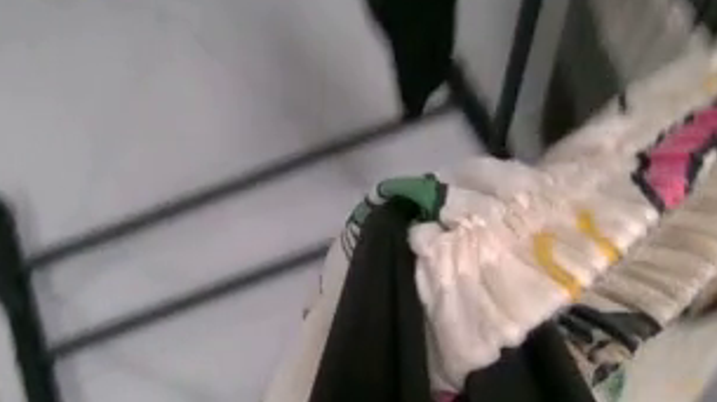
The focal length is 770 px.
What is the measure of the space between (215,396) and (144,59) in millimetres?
598

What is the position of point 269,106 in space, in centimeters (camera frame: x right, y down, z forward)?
(-14.2, -14.9, 124.0)

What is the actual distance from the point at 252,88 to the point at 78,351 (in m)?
0.50

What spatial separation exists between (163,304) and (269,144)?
0.30m

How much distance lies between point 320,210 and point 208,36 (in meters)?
0.40

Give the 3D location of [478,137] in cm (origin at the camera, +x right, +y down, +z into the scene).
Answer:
(18.6, -9.7, 119.2)

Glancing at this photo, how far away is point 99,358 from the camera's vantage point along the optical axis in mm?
1000

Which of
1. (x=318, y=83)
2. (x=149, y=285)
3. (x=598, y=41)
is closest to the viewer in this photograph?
(x=598, y=41)

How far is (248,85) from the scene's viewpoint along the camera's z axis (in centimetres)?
126.3

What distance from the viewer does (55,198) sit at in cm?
113.2

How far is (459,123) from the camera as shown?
48.46 inches

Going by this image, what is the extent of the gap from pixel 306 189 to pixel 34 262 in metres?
0.40

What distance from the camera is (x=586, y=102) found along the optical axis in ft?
3.18

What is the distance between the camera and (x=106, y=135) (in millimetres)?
1199

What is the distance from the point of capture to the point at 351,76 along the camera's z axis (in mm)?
1279

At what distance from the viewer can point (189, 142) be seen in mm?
1196

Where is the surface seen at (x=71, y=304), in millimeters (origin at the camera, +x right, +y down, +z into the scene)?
(-391, 142, 1040)

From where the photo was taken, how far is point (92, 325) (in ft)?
3.37

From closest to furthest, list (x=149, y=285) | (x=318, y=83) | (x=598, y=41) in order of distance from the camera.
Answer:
1. (x=598, y=41)
2. (x=149, y=285)
3. (x=318, y=83)

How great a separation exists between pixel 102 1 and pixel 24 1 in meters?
0.13

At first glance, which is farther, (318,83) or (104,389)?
(318,83)
